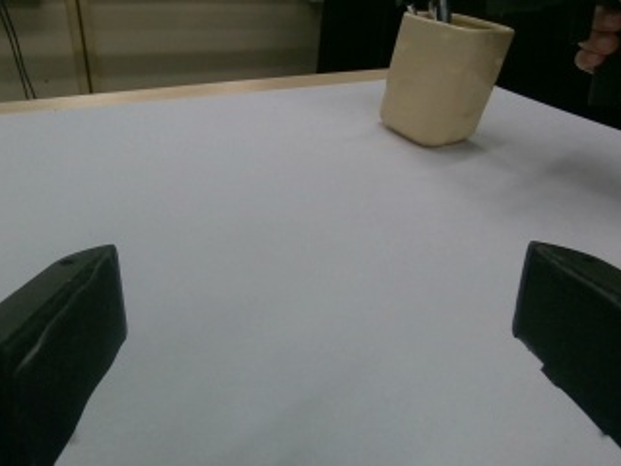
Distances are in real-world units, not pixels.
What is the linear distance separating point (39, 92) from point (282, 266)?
1.408 metres

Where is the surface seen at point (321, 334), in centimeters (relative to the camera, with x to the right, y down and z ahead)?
(0.5, 5.1, 21.0)

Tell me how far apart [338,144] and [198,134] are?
0.425 ft

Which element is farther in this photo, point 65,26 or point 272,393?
point 65,26

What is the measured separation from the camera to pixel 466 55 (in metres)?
0.369

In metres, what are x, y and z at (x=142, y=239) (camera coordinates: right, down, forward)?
(-0.101, 0.004, 0.245)

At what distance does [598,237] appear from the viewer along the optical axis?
33.3 centimetres

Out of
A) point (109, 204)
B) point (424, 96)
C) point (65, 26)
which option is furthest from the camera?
point (65, 26)

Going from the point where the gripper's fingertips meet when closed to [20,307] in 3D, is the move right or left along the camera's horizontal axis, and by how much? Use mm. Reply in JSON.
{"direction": "left", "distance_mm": 46}

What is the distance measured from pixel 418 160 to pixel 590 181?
16.6 centimetres

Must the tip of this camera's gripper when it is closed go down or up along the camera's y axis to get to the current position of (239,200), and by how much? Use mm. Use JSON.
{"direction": "up", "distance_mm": 30}

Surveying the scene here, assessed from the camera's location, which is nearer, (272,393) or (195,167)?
(272,393)

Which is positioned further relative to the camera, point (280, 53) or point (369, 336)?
point (280, 53)

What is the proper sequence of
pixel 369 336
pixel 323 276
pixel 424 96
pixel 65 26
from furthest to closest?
pixel 65 26 > pixel 424 96 > pixel 323 276 > pixel 369 336

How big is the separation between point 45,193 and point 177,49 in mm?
1419

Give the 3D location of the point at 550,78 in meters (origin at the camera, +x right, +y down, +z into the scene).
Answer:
(0.475, -0.308, 0.874)

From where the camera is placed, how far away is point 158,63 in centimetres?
148.1

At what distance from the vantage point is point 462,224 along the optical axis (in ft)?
1.042

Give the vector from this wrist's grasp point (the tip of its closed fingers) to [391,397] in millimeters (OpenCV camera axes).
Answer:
(35, 65, 75)

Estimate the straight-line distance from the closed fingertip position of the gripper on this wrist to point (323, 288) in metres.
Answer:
0.127

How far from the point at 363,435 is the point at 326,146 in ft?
0.897

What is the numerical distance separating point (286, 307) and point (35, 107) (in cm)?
37.9

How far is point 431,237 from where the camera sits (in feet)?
0.974

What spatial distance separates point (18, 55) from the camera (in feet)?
3.849

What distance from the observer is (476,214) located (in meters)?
0.333

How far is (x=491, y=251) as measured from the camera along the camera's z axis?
0.964 feet

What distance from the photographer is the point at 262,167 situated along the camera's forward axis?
34.1 cm
